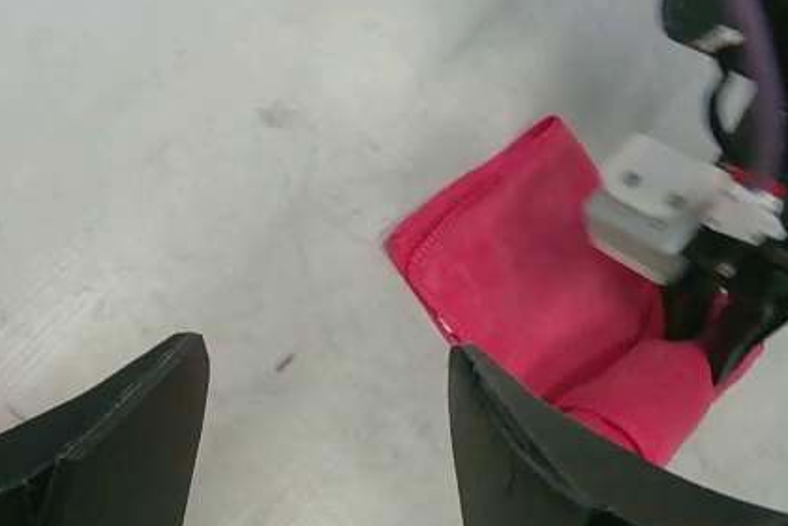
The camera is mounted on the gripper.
Q1. how far ahead along the gripper direction is the pink towel seen at (496, 254)
[cm] Answer in JSON.
A1. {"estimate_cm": 19.4}

Q2. The gripper needs to line up with the pink towel seen at (496, 254); what side-to-side move does that take (cm)? Answer in JSON. Use signs: + is right.
A2. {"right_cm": 8.6}

